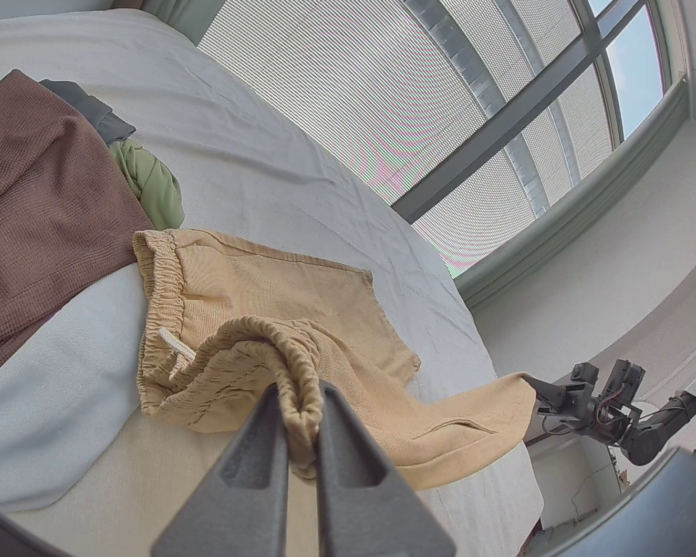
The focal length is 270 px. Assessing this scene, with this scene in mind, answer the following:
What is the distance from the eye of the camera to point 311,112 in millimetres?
1076

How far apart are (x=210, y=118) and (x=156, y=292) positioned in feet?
1.566

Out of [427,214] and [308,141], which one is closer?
[308,141]

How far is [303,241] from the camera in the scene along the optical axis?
1.605 feet

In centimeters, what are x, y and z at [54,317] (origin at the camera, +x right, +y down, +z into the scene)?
(-18.0, 3.3, 11.0)

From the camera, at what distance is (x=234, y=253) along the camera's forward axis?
31.4cm

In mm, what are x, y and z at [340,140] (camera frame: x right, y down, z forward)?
(-21, -660, 1203)

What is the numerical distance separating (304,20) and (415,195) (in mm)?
1045

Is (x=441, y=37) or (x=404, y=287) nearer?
(x=404, y=287)

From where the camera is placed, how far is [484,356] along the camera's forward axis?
3.794 ft

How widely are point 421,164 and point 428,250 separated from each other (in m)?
0.473

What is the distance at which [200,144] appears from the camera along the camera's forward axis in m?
0.382

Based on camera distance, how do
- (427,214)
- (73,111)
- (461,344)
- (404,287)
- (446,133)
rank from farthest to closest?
(427,214)
(446,133)
(461,344)
(404,287)
(73,111)

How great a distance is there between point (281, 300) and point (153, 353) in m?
0.193

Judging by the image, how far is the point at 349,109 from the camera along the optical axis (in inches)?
43.36

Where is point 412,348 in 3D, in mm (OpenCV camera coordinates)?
(141, 151, 594)

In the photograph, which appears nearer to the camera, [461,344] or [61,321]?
[61,321]

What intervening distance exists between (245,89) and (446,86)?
95.0 cm

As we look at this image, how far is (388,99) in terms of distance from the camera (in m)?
1.103

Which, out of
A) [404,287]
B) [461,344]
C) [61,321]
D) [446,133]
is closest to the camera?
[61,321]

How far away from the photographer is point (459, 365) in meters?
0.788

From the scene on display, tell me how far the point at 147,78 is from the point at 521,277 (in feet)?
7.673

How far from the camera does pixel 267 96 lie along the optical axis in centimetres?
97.7
